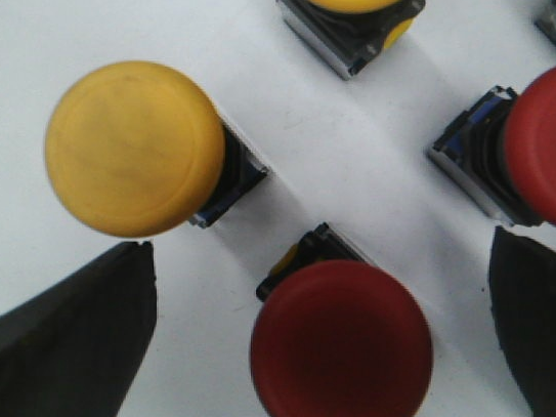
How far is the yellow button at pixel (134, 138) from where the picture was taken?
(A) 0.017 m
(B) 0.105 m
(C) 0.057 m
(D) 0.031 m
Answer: (B) 0.105 m
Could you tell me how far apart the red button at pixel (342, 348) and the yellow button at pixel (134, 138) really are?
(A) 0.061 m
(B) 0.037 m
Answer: (A) 0.061 m
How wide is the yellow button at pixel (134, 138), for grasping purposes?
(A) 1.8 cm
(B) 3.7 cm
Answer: (B) 3.7 cm
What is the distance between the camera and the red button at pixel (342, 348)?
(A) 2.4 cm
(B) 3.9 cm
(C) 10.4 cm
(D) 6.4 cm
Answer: (C) 10.4 cm
